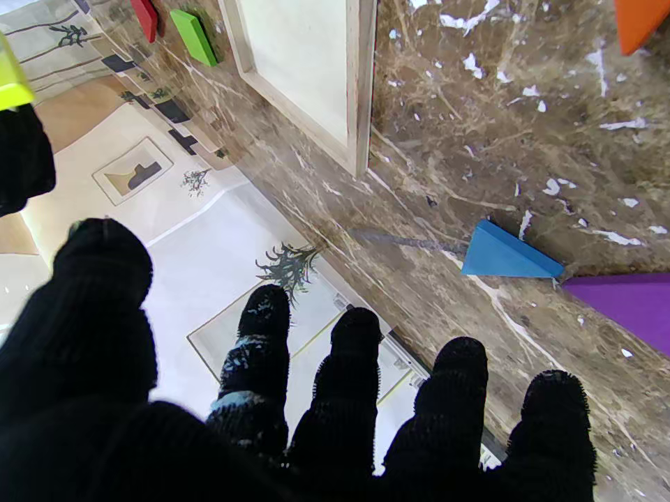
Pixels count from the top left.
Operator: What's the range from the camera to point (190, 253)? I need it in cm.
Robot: Around 54.1 centimeters
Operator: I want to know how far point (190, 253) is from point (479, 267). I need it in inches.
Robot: Around 16.8 inches
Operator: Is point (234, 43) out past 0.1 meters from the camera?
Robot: Yes
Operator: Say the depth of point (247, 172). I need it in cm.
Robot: Around 56.8 centimeters
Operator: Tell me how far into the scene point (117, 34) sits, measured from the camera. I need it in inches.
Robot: Around 28.0 inches
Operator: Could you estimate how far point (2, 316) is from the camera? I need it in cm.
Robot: Around 47.3 centimeters
